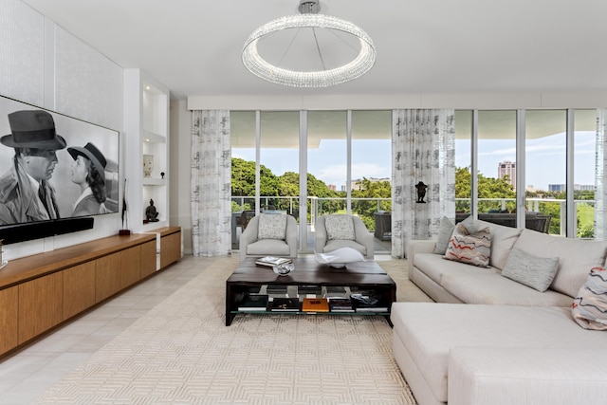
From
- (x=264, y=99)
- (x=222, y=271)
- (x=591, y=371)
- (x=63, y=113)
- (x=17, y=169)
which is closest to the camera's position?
(x=591, y=371)

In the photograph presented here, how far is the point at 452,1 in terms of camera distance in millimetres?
2766

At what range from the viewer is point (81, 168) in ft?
10.8

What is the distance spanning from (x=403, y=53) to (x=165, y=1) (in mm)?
2662

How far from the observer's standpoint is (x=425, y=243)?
12.8 ft

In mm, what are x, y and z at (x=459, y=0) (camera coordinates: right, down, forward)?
(1367, -1770, 2752)

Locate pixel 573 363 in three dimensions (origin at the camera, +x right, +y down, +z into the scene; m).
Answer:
(1.01, 0.60, 1.17)

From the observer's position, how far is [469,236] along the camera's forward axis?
3.31 m

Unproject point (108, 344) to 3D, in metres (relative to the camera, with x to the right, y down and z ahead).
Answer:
(-1.43, 1.05, 2.31)

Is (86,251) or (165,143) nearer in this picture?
(86,251)

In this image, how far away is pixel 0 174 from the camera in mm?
2420

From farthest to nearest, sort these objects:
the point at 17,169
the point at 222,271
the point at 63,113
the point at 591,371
the point at 222,271 > the point at 63,113 > the point at 17,169 > the point at 591,371

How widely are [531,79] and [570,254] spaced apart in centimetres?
355

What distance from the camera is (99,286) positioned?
2992 millimetres

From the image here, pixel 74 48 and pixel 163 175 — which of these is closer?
pixel 74 48

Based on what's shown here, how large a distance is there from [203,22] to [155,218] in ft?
9.61

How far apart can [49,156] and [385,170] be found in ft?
15.7

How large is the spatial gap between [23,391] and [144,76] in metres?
3.95

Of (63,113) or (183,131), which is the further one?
(183,131)

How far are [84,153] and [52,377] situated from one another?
2294mm

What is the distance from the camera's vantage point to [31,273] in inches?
88.3

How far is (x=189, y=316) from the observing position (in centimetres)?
285

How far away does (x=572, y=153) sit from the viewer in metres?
5.53
